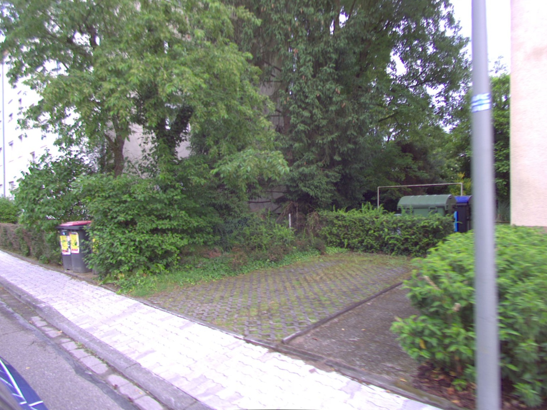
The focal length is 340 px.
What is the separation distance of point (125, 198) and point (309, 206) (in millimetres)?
6263

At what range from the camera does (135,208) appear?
20.3 feet

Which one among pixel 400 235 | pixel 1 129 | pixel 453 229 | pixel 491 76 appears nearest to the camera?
pixel 491 76

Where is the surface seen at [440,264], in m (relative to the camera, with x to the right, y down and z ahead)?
(3.38, 1.17, 6.84)

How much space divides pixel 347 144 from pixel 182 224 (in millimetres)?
5876

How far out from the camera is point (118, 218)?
20.1 ft

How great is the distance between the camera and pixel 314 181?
33.1 ft

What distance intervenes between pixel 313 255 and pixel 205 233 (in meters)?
2.89

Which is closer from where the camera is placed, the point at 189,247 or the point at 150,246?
the point at 150,246

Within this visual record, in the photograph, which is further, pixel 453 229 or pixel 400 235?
pixel 400 235

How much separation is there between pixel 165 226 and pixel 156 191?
0.89 metres

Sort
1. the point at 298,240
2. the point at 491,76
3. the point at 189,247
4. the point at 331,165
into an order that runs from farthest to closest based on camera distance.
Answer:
the point at 331,165 > the point at 298,240 > the point at 189,247 > the point at 491,76

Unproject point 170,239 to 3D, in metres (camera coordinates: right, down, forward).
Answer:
(-1.93, 0.63, 6.46)

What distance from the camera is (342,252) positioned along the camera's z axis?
927 centimetres

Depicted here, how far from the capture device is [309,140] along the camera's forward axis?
9.97 meters

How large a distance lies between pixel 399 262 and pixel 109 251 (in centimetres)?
586

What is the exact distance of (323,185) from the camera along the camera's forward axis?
1036 centimetres

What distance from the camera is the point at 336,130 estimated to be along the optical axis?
10466 mm

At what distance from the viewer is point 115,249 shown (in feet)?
19.4

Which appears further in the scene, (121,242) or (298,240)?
(298,240)

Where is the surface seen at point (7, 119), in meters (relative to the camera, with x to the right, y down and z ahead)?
(-19.10, -5.96, 24.79)

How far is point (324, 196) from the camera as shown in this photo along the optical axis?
10.5m

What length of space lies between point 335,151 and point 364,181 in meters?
1.66
